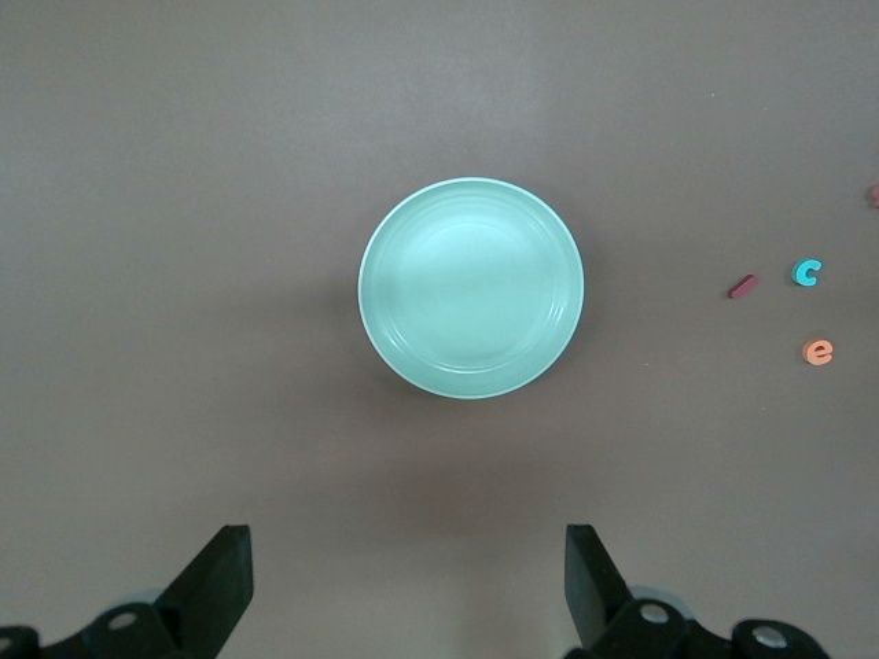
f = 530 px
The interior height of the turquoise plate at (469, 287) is 2.2cm.
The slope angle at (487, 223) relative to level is 5°.
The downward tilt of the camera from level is 74°.
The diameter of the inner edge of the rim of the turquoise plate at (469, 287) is 18.6cm.
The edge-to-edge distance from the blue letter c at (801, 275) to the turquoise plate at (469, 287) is 20.3cm.
